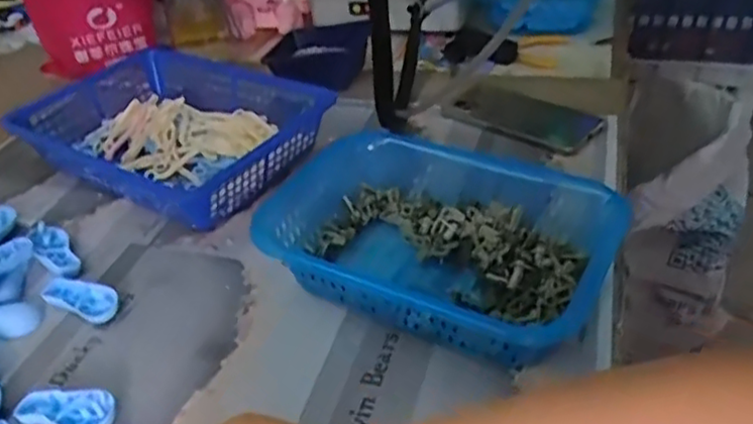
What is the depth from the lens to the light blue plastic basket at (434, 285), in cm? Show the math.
Edges: (259, 206), (590, 319)
True size across the view ≈ 27.5 cm
Size in the image = √((590 − 259)² + (319 − 206)²) = 350 px
Focal length ≈ 680 px
Distance from the camera = focal length × true size / size in the image = 680 × 27.5 / 350 = 53.4 cm
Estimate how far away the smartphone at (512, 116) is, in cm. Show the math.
Edges: (456, 100), (590, 140)
True size across the view ≈ 15.3 cm
Size in the image = √((590 − 456)² + (140 − 100)²) = 140 px
Distance from the camera = focal length × true size / size in the image = 680 × 15.3 / 140 = 74.3 cm
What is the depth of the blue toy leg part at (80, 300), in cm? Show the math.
Edges: (50, 282), (116, 312)
True size across the view ≈ 5.9 cm
Size in the image = √((116 − 50)² + (312 − 282)²) = 72 px
Distance from the camera = focal length × true size / size in the image = 680 × 5.9 / 72 = 55.7 cm
